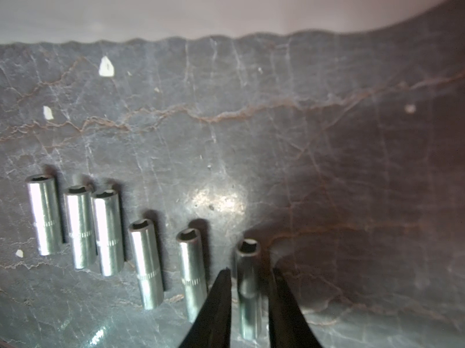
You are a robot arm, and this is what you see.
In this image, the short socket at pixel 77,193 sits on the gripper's left.
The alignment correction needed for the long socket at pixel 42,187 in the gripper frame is 11.7 centimetres left and 3.0 centimetres up.
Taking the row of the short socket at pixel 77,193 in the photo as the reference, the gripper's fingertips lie below it.
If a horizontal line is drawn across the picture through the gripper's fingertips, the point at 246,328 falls below it.
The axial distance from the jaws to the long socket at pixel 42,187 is 3.2 centimetres.
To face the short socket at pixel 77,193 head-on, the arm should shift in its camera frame up.
